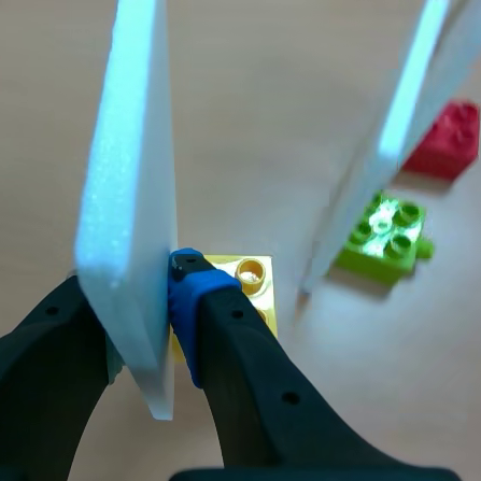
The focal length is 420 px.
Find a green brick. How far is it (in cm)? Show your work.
Location: (386, 242)
Endpoints: (371, 279), (414, 203)
Size in the image = √((414 - 371)² + (279 - 203)²) = 87 px
Actual size ≈ 3.8 cm
Distance = focal length × actual size / size in the image = 420 × 3.8 / 87 = 18.3 cm
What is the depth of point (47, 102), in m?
0.255
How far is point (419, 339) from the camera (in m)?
0.185
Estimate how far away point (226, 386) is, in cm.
8.2
